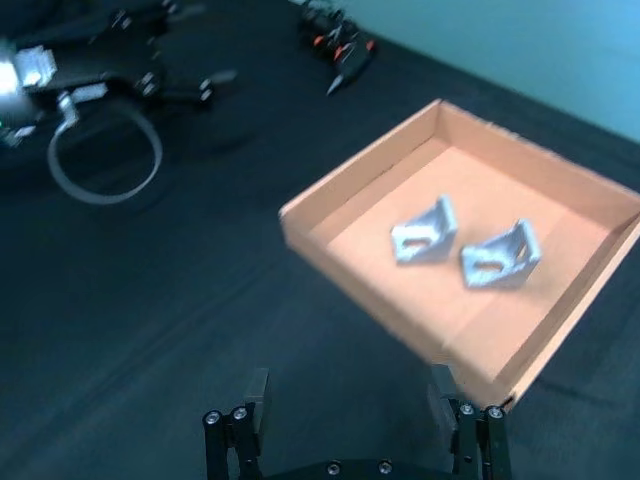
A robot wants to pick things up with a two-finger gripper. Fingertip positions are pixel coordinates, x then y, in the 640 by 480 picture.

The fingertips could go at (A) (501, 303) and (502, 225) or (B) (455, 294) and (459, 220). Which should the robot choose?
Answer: A

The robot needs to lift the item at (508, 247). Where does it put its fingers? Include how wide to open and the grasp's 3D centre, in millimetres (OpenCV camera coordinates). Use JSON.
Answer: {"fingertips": [[472, 235], [537, 295]], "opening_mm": 64, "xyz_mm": [137, 17, 292]}

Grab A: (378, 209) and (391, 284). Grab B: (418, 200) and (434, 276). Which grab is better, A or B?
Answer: B

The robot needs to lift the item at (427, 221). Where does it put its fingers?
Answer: [[421, 209], [442, 265]]

